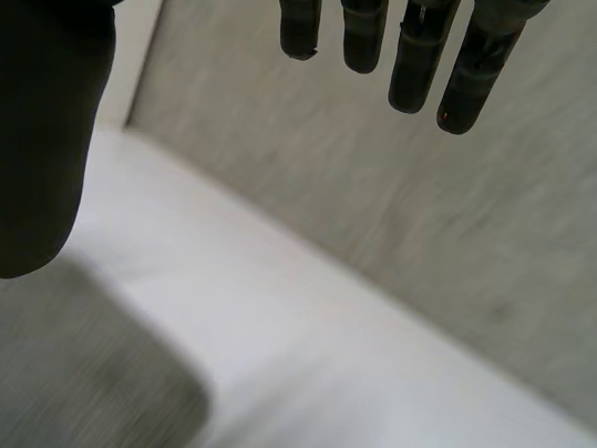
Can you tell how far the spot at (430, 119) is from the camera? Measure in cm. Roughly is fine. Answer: Roughly 62 centimetres from the viewpoint.
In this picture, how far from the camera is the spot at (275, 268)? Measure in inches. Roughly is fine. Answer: 24 inches, roughly.
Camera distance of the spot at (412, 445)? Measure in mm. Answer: Roughly 439 millimetres from the viewpoint.
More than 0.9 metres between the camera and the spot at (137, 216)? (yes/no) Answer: no
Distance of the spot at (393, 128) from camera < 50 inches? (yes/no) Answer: yes
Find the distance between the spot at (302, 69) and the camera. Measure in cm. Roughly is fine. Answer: Estimated at 71 centimetres.
